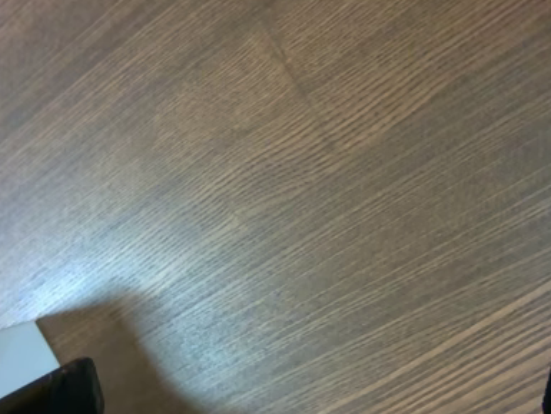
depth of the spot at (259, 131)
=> 29.0 cm or so.
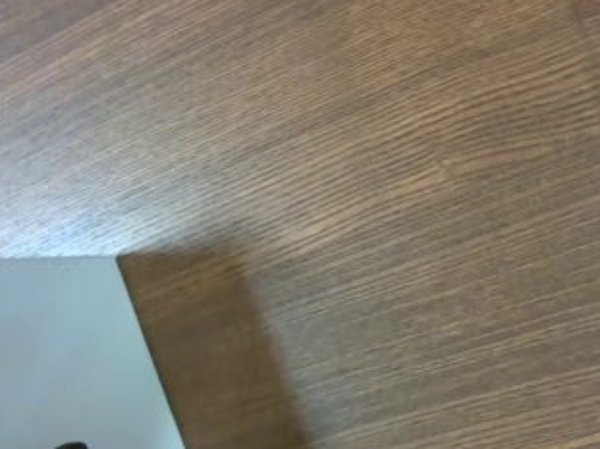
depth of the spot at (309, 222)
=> 29.3 cm or so.
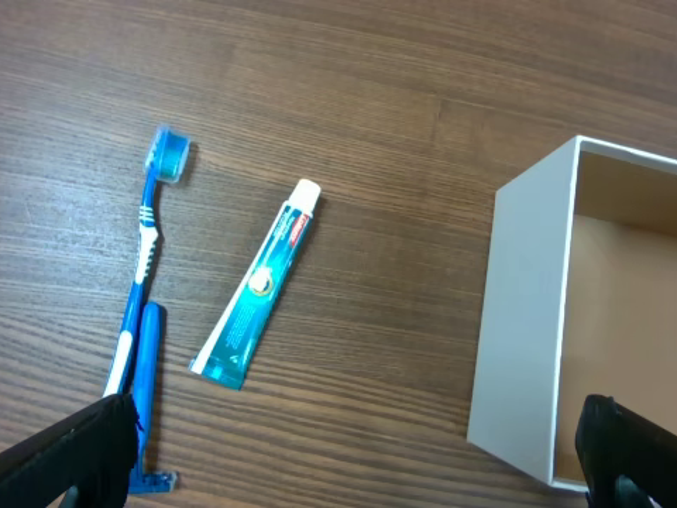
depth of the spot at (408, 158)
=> 34.3 cm or so.
